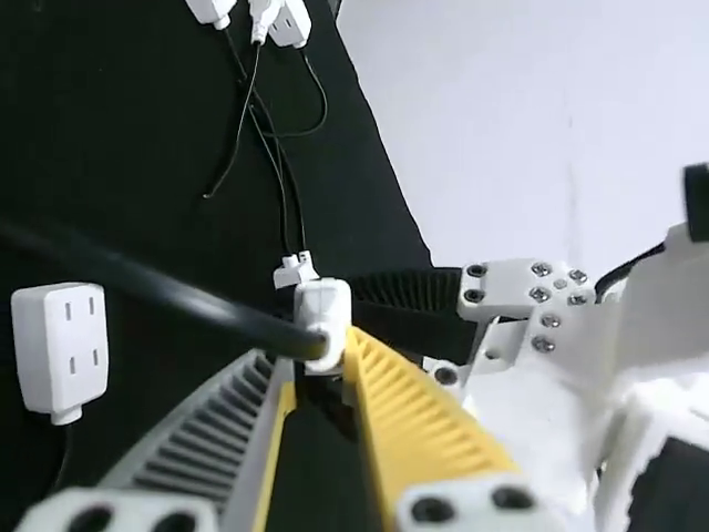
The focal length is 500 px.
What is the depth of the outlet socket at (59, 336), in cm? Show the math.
Physical span ≈ 5.7 cm
Edge pixels: (56, 284), (66, 423)
Span in the image = √((66 - 56)² + (423 - 284)²) = 139 px
Distance = focal length × physical span / span in the image = 500 × 5.7 / 139 = 20.5 cm
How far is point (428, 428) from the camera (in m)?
0.091
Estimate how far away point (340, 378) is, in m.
0.120
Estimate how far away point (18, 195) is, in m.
0.202
